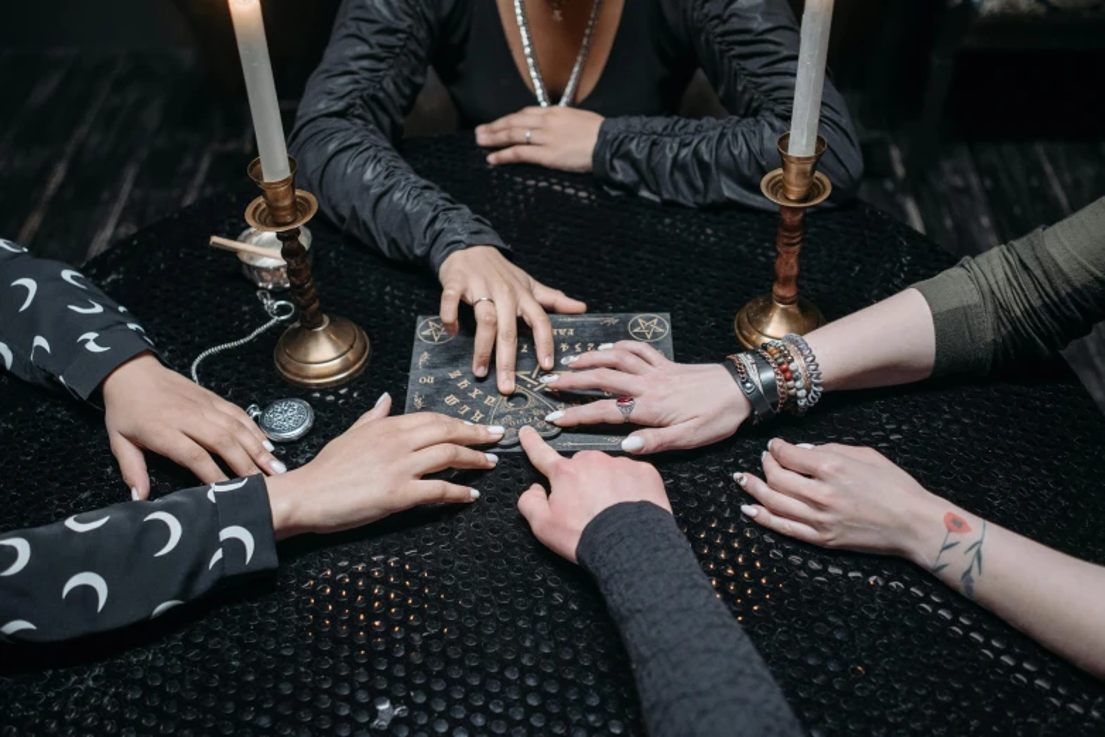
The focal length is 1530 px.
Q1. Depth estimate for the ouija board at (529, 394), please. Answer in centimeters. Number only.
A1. 106.7

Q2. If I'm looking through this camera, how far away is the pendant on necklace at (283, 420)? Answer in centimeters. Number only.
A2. 104.8

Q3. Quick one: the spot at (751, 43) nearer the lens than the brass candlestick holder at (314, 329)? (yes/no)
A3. No.

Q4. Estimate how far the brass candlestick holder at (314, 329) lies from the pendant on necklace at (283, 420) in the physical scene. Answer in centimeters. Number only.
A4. 7.3

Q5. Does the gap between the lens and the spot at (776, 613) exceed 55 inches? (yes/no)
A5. No.

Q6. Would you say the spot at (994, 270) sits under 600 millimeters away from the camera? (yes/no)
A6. No.

